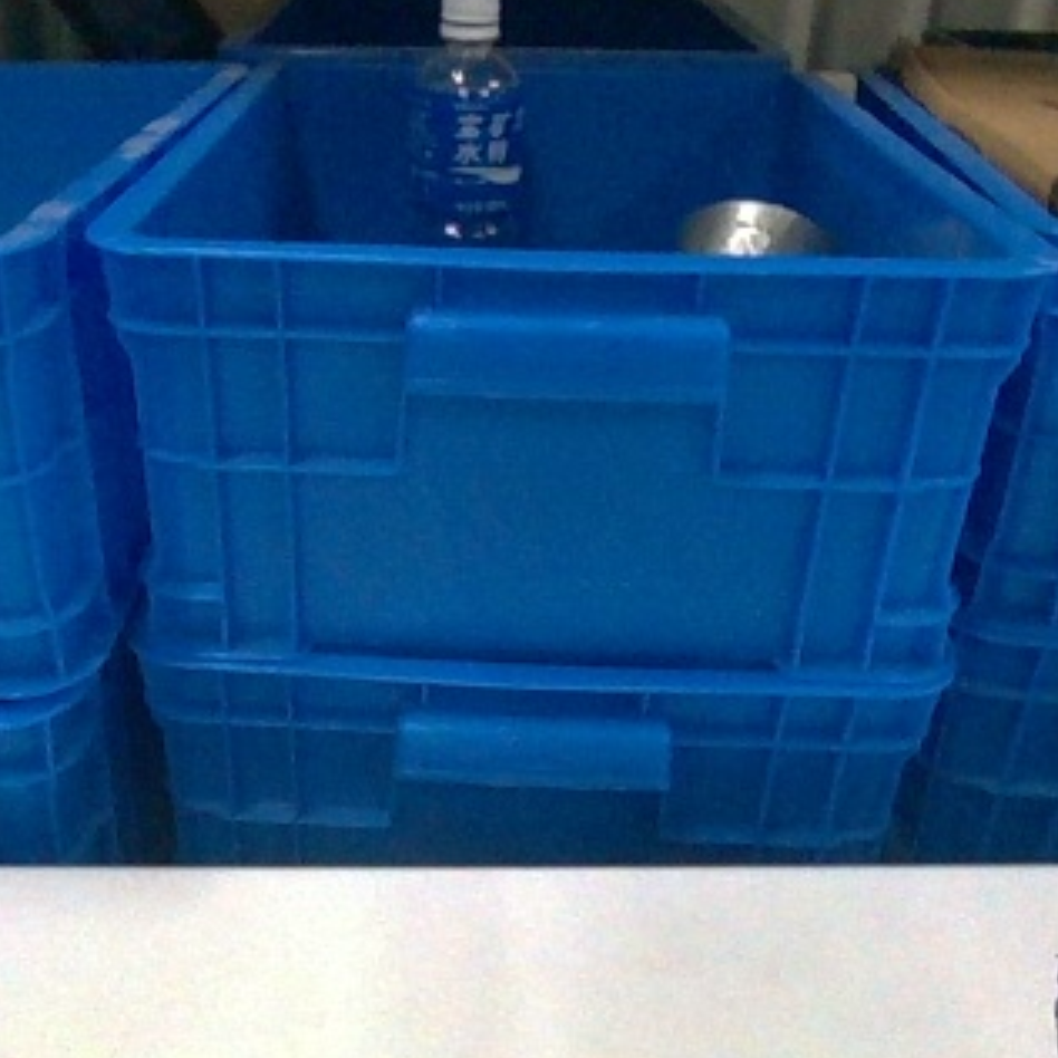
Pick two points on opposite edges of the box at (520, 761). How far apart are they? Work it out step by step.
Real size: about 28.6 cm
Edges: (165, 749), (898, 774)
Apparent size = sqrt((898 - 165)^2 + (774 - 749)^2) = 733 px
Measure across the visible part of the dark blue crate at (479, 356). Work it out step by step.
Real size: about 29.0 cm
Edges: (128, 346), (1005, 372)
Apparent size = sqrt((1005 - 128)^2 + (372 - 346)^2) = 877 px
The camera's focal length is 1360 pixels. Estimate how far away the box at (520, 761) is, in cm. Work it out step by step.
Depth = focal length * real size / apparent size = 1360 * 28.6 / 733 = 53.1 cm
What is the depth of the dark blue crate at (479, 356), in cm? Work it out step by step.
Depth = focal length * real size / apparent size = 1360 * 29.0 / 877 = 45.0 cm
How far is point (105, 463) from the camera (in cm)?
49.5
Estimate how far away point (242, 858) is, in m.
0.564
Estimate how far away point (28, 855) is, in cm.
50.9
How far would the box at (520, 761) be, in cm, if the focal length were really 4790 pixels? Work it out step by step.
Depth = focal length * real size / apparent size = 4790 * 28.6 / 733 = 186.9 cm
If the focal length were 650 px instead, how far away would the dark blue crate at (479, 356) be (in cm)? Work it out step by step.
Depth = focal length * real size / apparent size = 650 * 29.0 / 877 = 21.5 cm
